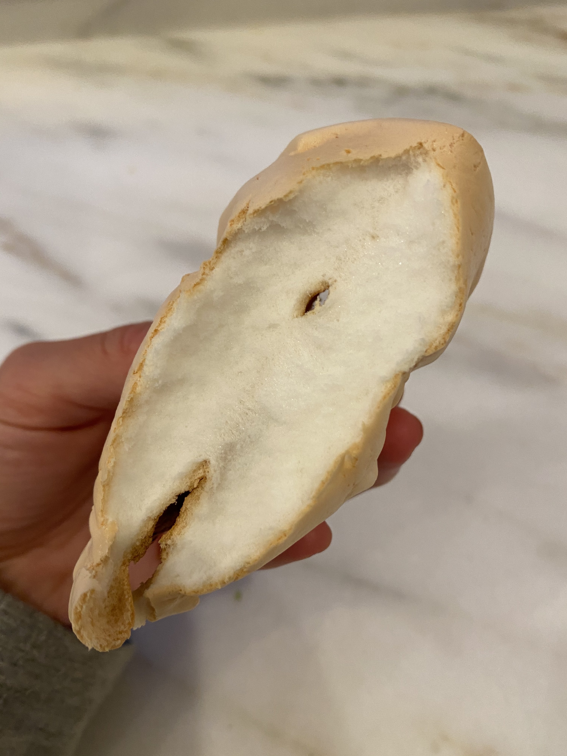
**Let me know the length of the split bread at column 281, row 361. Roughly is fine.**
Around 14 cm.

